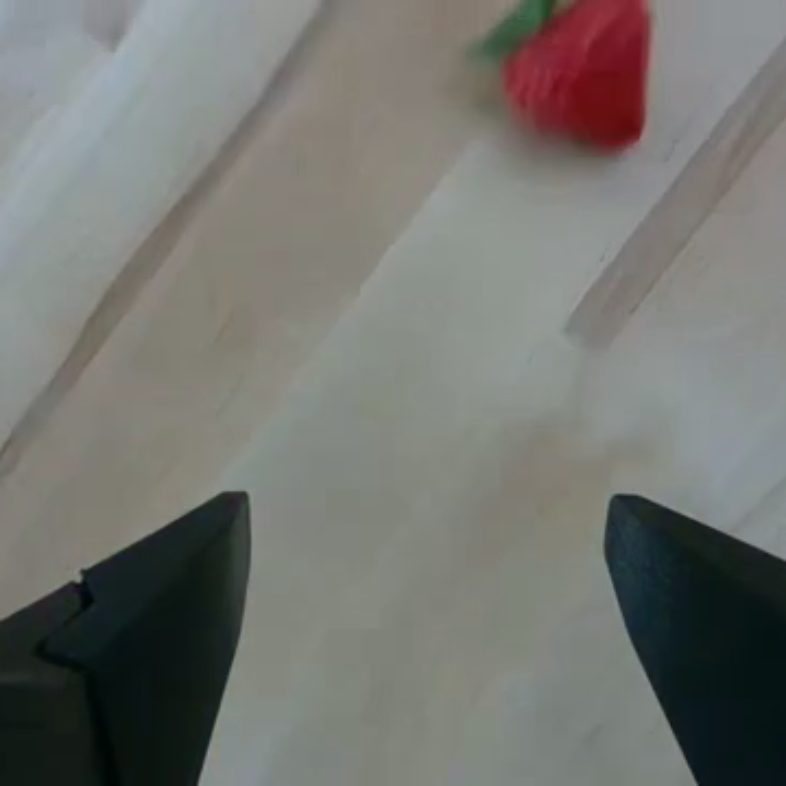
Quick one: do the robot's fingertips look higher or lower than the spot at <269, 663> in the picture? Higher.
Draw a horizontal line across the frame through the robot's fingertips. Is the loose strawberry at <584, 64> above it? Yes.
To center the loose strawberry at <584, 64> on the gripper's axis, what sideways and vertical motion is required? 3.4 cm right / 7.1 cm up.
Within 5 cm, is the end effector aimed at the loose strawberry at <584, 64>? No.
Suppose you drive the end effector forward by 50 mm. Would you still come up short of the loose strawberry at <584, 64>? Yes.
